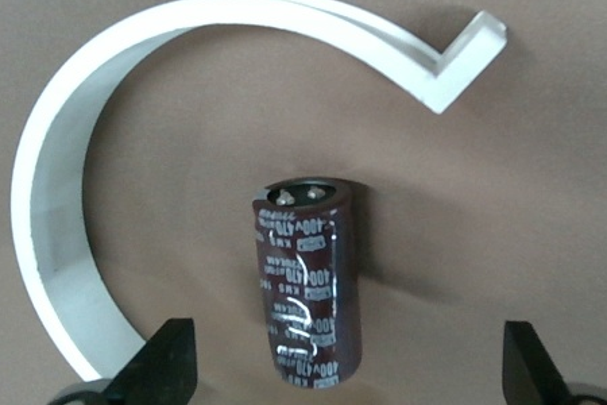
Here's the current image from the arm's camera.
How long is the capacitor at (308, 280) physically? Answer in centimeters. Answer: about 6.6 cm
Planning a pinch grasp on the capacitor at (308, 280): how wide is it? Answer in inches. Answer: about 1.2 in
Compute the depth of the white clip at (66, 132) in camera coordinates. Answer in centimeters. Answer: about 16.3 cm
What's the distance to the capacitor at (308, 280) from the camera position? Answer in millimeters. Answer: about 153 mm
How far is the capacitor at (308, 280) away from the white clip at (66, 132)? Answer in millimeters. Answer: about 89 mm
